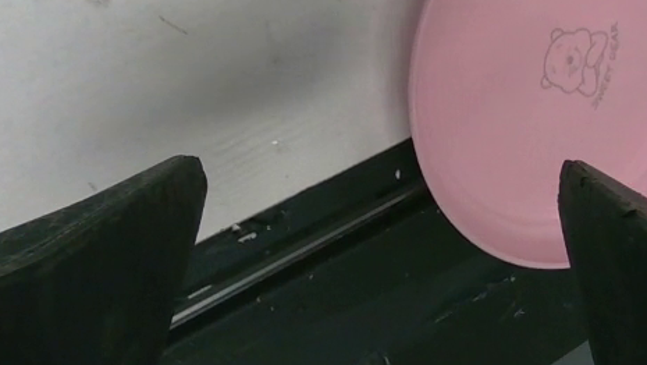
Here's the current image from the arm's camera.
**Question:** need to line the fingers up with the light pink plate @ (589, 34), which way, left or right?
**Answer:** right

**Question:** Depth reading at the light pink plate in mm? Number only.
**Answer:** 300

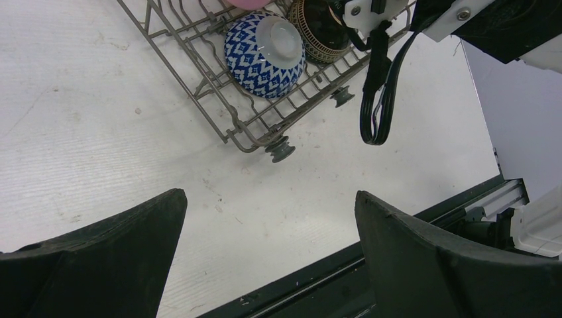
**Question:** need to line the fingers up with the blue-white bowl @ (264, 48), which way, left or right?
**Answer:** left

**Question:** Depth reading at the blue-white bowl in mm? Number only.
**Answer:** 345

